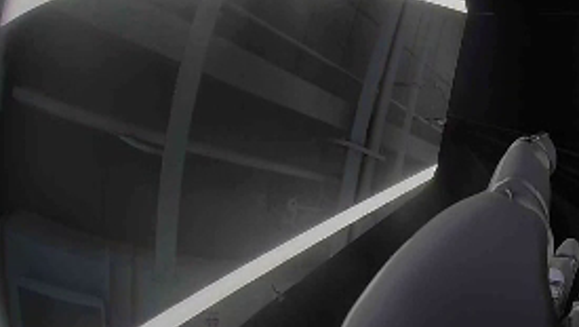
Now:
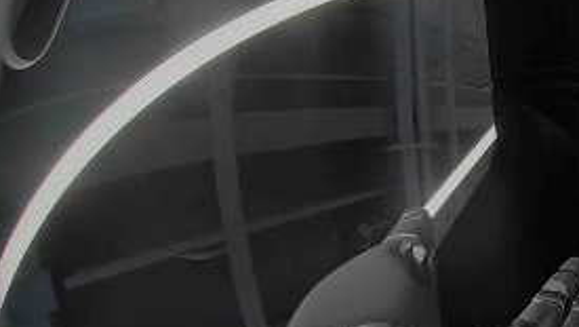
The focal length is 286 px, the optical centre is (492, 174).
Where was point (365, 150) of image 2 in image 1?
[316, 133]
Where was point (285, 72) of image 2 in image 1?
[270, 23]
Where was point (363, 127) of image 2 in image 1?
[321, 110]
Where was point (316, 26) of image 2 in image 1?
out of view
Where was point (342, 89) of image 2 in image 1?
[313, 66]
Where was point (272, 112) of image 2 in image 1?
[247, 52]
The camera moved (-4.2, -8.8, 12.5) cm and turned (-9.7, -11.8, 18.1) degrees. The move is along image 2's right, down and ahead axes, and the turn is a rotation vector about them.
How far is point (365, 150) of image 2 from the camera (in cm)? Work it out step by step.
Match in image 1: (316, 133)
Lens distortion: too large to triangulate
Estimated depth ≈ 213.6 cm
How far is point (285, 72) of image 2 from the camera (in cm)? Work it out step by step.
Match in image 1: (270, 23)
Lens distortion: too large to triangulate
Estimated depth ≈ 162.9 cm
